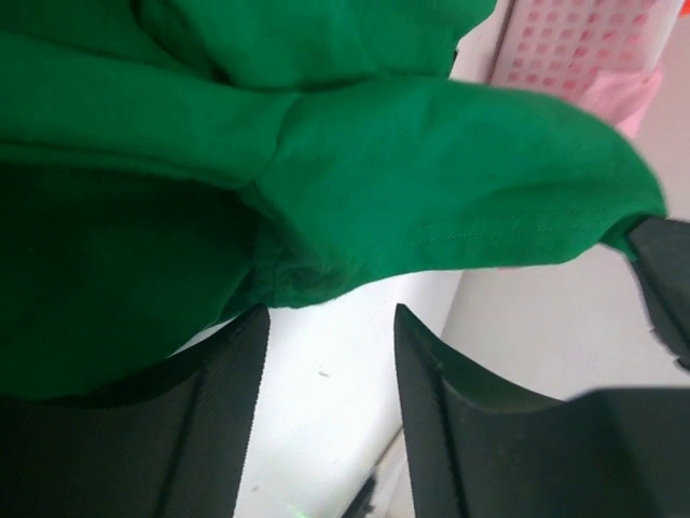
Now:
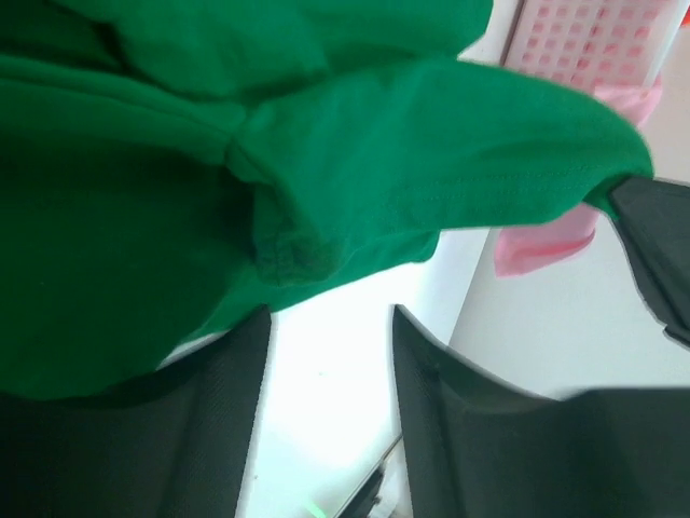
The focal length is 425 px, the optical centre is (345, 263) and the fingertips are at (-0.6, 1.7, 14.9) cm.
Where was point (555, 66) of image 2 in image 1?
[552, 55]
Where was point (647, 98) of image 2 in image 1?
[649, 83]
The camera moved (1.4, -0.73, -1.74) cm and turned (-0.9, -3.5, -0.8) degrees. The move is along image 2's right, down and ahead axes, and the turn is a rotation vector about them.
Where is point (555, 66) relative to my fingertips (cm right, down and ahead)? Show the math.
In image 1: (552, 55)
Lens distortion: small
Without the rotation = (552, 55) rotated by (0.9, 3.5, 0.8) degrees = (590, 43)
Disparity in x = 590 - 555 = 35 px
Pixels from centre = 590 - 345 = 245 px
Depth = (focal length × move right - pixels from centre × move ahead) / disparity = (425 × 1.4 - 245 × (-1.74)) / 35 = (595 - (-426.3)) / 35 = 1021.3 / 35 = 29.2 cm
Right of the camera ≈ 14.7 cm
Down from the camera ≈ -13.6 cm
From the fingertips = (right, down, depth) - fingertips = (14.7, -13.6, 29.2) - (-0.6, 1.7, 14.9) = (15.3, -15.3, 14.3) cm
Between the fingers? no
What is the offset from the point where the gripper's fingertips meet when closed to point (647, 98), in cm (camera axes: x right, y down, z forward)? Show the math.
In image 1: (649, 83)
Lens distortion: small
Without the rotation = (649, 83) rotated by (0.9, 3.5, 0.8) degrees = (695, 71)
Disparity in x = 695 - 647 = 48 px
Pixels from centre = 695 - 345 = 350 px
Depth = (focal length × move right - pixels from centre × move ahead) / disparity = (425 × 1.4 - 350 × (-1.74)) / 48 = (595 - (-609)) / 48 = 1204 / 48 = 25.1 cm
Right of the camera ≈ 18.2 cm
Down from the camera ≈ -9.8 cm
From the fingertips = (right, down, depth) - fingertips = (18.2, -9.8, 25.1) - (-0.6, 1.7, 14.9) = (18.8, -11.5, 10.2) cm
Between the fingers? no
